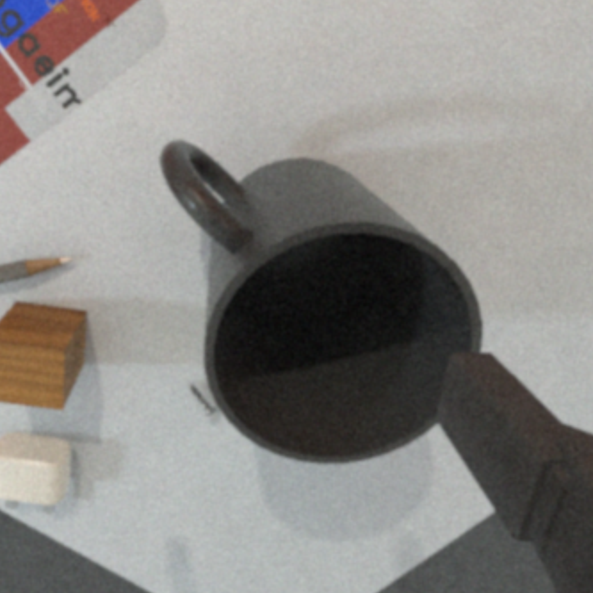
Question: I need to know which of the mug and the charger is closer to the gripper fingertips.
Answer: The mug

Question: For alignment with the block located at x=34, y=355, would you move the gripper left or right?
Answer: Left

Question: how much sideways and how much vertical for the gripper to target pixel x=22, y=186
Roughly is fine.
Answer: Left 90 mm, up 13 mm

Question: Compute the up-down displacement of the bolt from the gripper's pointing axis in the tool frame. Roughly is fine.
Answer: Down 107 mm

Question: What distance along the pointing axis separates the jaws from the bolt? Roughly is fine.
Answer: 148 mm

Question: How far is the bolt displaced sideways from the gripper fingers? Roughly is fine.
Answer: Left 5 mm

